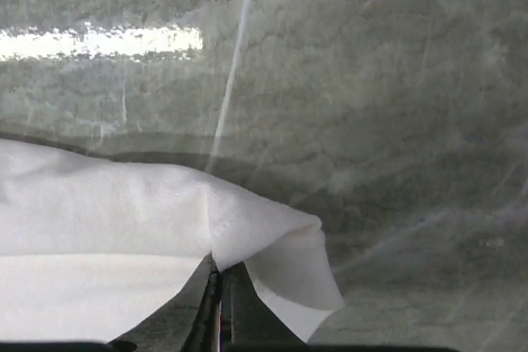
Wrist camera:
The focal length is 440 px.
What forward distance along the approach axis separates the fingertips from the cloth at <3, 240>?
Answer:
around 1.2cm
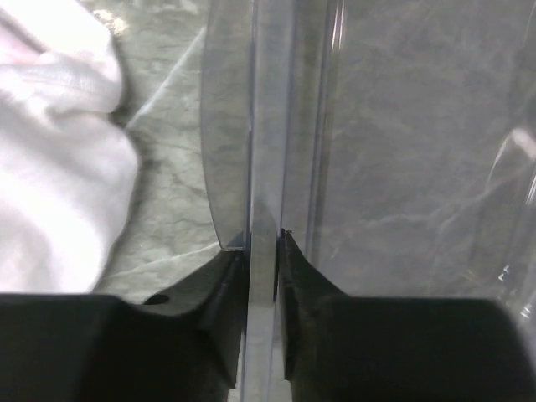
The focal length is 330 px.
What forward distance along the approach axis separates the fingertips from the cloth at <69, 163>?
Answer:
around 2.0cm
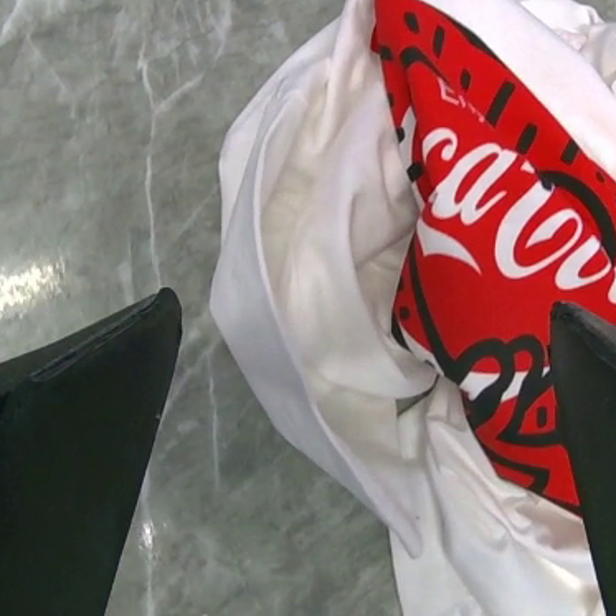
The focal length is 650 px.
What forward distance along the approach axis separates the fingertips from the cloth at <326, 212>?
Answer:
around 9.6cm
